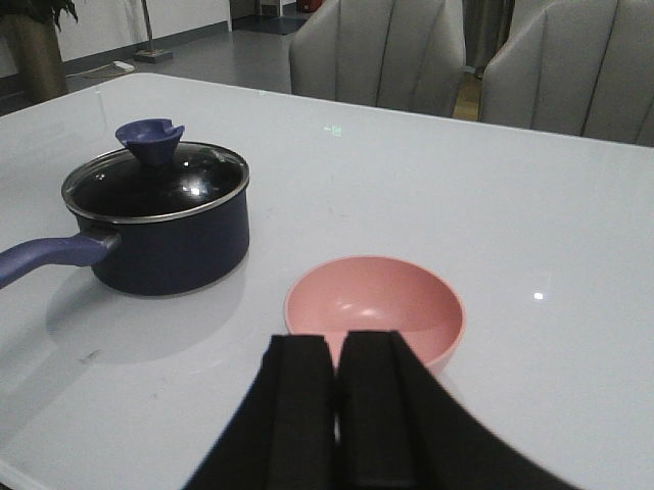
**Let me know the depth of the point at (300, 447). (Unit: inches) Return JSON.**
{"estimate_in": 3.0}

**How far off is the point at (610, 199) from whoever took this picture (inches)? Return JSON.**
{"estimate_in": 25.2}

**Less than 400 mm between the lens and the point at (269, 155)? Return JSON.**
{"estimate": false}

